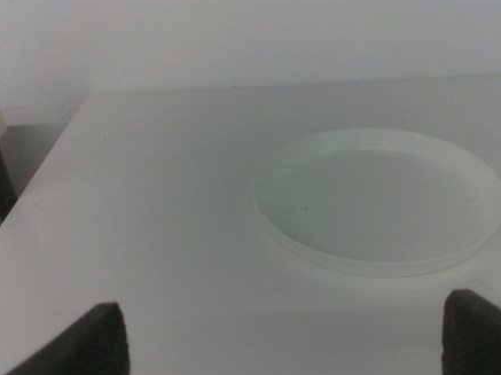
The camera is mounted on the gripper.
Query: Quick sanity check: is the white bowl @ (381, 201) closer than 20 cm to the end effector tips?
A. No
B. Yes
Result: A
